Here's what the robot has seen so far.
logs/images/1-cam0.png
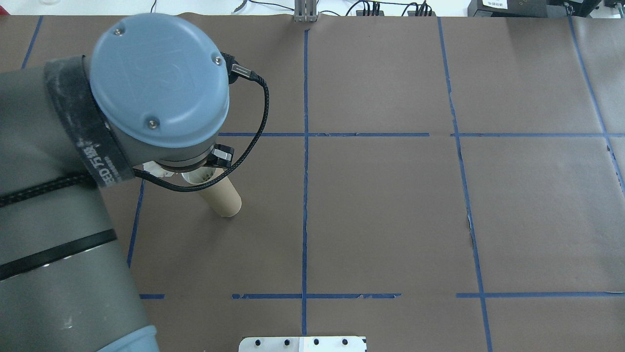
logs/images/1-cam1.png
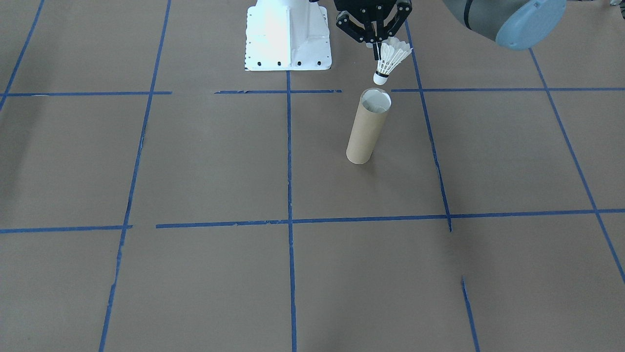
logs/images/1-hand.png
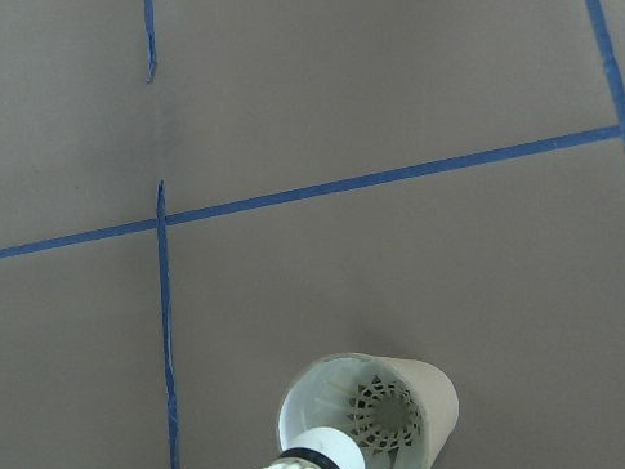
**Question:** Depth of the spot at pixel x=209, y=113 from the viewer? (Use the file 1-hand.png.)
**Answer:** 58 cm

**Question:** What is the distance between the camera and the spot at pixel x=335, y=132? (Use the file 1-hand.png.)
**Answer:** 54 cm

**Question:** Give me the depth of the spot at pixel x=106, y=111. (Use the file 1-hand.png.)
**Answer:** 61 cm

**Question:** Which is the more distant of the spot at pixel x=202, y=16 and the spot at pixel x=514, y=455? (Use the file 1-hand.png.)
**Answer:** the spot at pixel x=202, y=16

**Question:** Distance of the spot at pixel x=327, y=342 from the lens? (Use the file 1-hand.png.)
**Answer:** 50 cm

